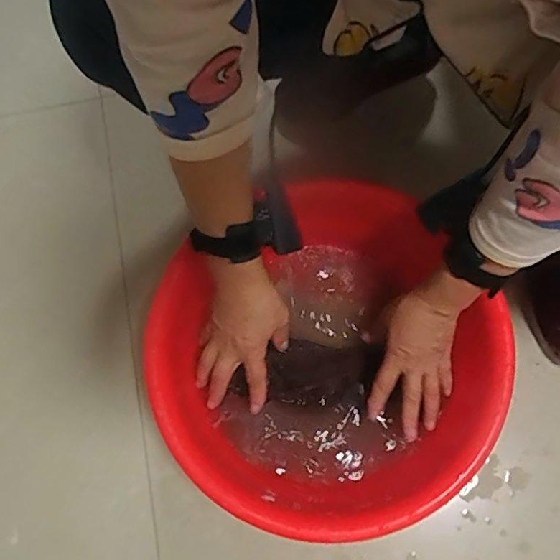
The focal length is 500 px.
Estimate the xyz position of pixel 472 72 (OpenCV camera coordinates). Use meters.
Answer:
(0.158, -0.169, 0.414)

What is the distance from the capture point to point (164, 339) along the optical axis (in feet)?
1.711

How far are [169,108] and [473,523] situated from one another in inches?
21.45

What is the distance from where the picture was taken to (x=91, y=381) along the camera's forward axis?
2.113ft

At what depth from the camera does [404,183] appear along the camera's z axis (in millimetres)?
726

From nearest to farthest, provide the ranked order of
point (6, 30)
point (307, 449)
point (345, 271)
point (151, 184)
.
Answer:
point (307, 449)
point (345, 271)
point (151, 184)
point (6, 30)

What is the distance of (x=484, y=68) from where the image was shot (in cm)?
39.9

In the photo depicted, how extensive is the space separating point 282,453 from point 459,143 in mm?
482

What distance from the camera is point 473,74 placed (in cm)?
41.6

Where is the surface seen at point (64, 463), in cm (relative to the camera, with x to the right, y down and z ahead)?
(-27.0, 23.1, 62.5)

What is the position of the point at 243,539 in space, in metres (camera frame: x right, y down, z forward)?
(-0.043, 0.305, 0.574)

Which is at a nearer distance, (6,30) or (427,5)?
(427,5)

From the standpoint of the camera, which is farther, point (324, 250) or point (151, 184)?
point (151, 184)

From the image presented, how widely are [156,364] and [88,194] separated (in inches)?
12.99

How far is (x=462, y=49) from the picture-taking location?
15.49 inches

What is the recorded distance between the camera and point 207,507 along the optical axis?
59.0 centimetres

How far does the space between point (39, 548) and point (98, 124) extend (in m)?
0.575

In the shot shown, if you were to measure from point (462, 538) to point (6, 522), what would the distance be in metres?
0.553

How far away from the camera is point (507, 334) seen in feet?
1.628

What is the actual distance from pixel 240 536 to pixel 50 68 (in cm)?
88.6

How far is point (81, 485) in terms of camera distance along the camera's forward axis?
61.5cm

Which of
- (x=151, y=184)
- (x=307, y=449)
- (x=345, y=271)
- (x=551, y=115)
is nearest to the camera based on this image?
(x=551, y=115)

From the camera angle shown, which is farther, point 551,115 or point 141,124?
point 141,124
